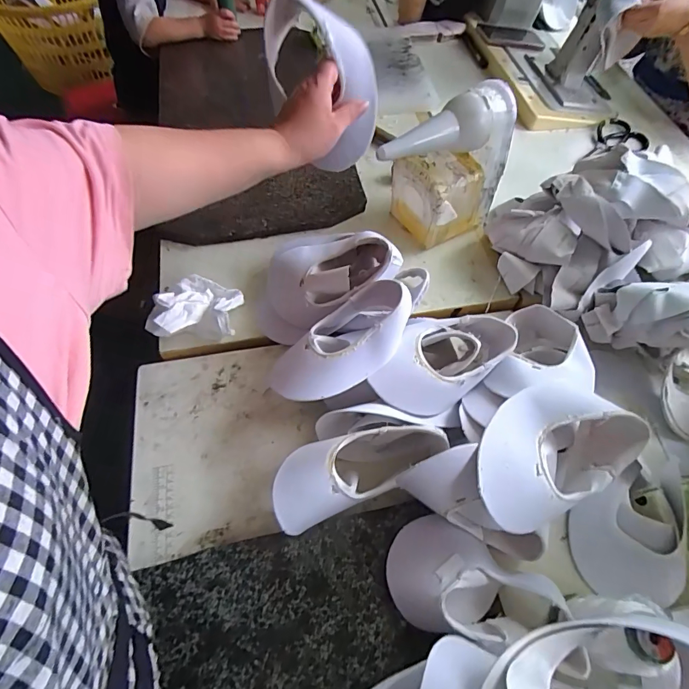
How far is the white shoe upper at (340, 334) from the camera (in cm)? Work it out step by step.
Opposite edges: (274, 391), (409, 290)
Physical span ~ 19.9 cm
Span in pixels = sqrt((409 - 274)**2 + (391 - 290)**2) = 169 px
Focal length ~ 420 px
Depth = focal length * physical span / span in pixels = 420 * 19.9 / 169 = 49.5 cm
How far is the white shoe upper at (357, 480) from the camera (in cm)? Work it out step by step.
Opposite edges: (274, 513), (443, 430)
Physical span ~ 20.7 cm
Span in pixels = sqrt((443 - 274)**2 + (513 - 430)**2) = 188 px
Depth = focal length * physical span / span in pixels = 420 * 20.7 / 188 = 46.2 cm
